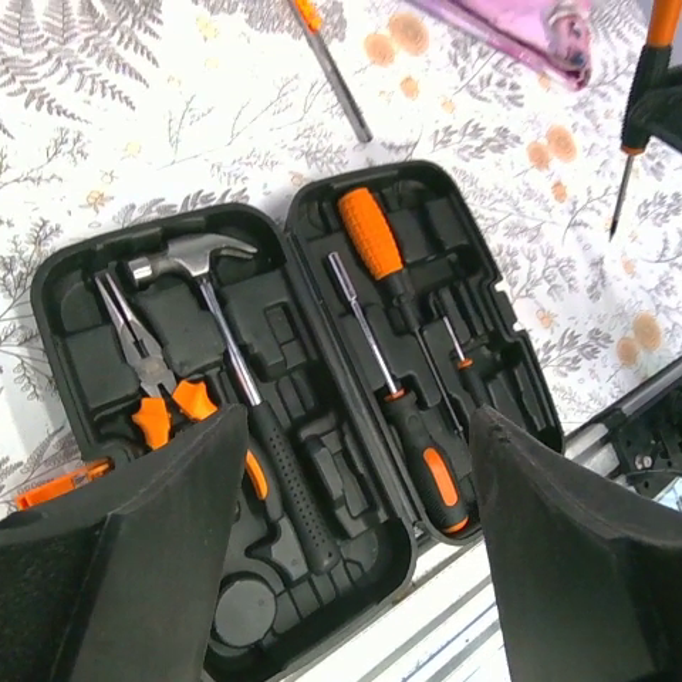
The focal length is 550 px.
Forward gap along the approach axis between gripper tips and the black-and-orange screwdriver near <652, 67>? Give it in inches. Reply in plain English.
The approach-axis offset between the TCP and the black-and-orange screwdriver near <652, 67> is 5.6 inches.
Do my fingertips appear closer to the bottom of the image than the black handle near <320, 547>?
No.
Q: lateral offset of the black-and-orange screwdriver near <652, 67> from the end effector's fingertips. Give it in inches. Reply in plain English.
The lateral offset of the black-and-orange screwdriver near <652, 67> from the gripper fingertips is 4.6 inches to the right.
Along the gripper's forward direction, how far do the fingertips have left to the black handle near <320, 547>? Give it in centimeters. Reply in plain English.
The forward distance from the fingertips along the approach axis to the black handle near <320, 547> is 3.4 centimeters.
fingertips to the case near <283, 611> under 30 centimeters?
yes
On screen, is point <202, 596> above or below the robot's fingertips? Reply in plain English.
Point <202, 596> appears below the robot's fingertips in the photo.
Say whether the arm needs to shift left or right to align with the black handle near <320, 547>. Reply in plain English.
In the photo, the black handle near <320, 547> is found to the left of the gripper.
